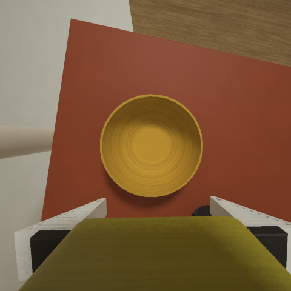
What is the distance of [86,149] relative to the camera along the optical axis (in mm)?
291

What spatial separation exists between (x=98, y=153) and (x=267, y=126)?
1.003 ft

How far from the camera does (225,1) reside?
53.6cm

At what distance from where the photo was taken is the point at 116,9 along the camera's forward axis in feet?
3.75

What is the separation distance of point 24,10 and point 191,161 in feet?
5.20

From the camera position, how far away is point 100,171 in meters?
0.29

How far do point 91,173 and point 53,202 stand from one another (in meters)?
0.08

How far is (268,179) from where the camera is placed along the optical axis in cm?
28.5

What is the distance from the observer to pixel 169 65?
277 millimetres

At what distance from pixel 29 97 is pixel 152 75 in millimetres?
1253

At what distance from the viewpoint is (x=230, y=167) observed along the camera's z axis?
0.29 metres

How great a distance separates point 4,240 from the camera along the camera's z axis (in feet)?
4.20

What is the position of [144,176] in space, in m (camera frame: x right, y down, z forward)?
(-0.001, 0.052, 0.272)

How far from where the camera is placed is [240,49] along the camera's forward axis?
2.514 feet

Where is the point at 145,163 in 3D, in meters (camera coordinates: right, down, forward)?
(0.000, 0.033, 0.285)

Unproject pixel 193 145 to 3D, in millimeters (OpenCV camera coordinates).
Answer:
(76, 1, 249)
